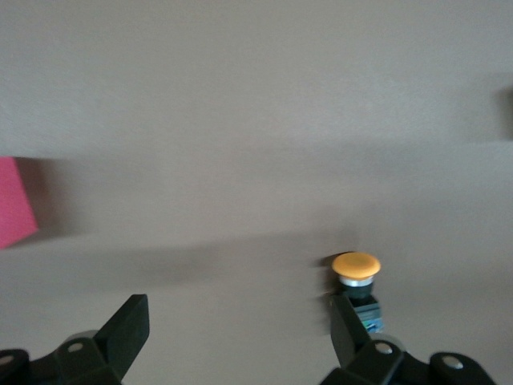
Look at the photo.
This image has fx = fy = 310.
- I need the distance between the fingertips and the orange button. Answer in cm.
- 13.8 centimetres.
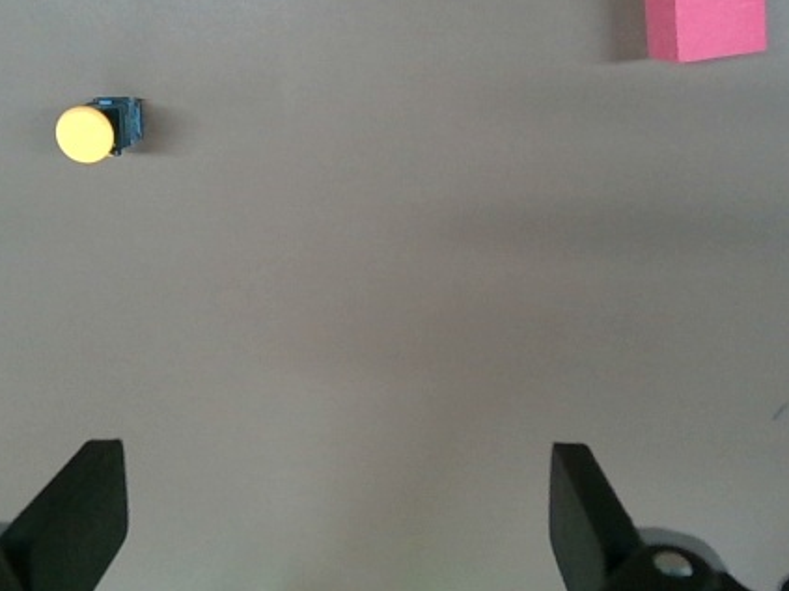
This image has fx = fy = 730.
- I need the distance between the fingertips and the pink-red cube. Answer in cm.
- 43.1 centimetres.
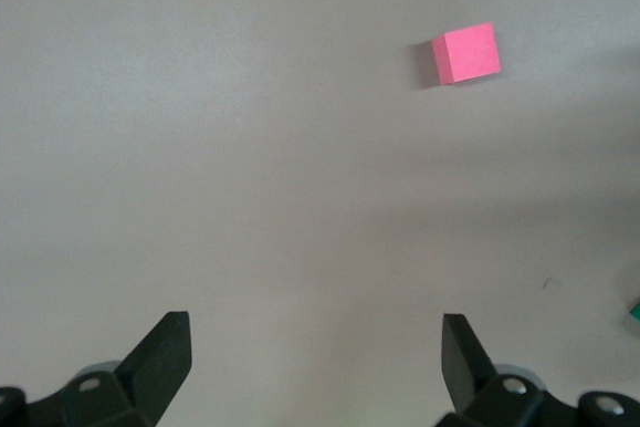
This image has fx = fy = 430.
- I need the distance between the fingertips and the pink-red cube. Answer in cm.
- 43.7 centimetres.
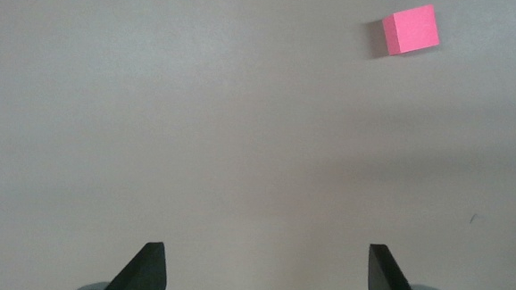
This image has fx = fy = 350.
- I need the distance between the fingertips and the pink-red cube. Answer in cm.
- 44.7 centimetres.
